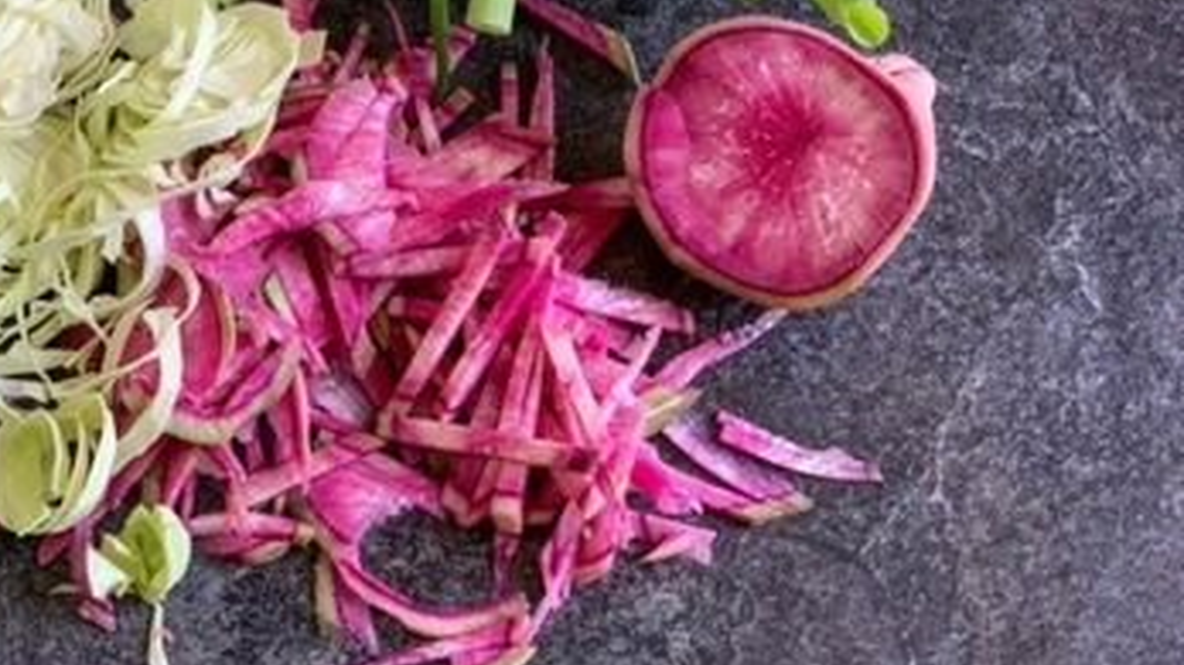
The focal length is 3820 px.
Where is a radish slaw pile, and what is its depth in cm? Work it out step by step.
Location: (431, 363)
Endpoints: (192, 192), (704, 560)
Size in the image = √((704 − 192)² + (560 − 192)²) = 631 px
Real size ≈ 13.4 cm
Distance = focal length × real size ÷ size in the image = 3820 × 13.4 ÷ 631 = 81.1 cm
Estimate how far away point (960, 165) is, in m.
0.841
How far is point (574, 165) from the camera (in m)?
0.843
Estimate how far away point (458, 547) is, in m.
0.799
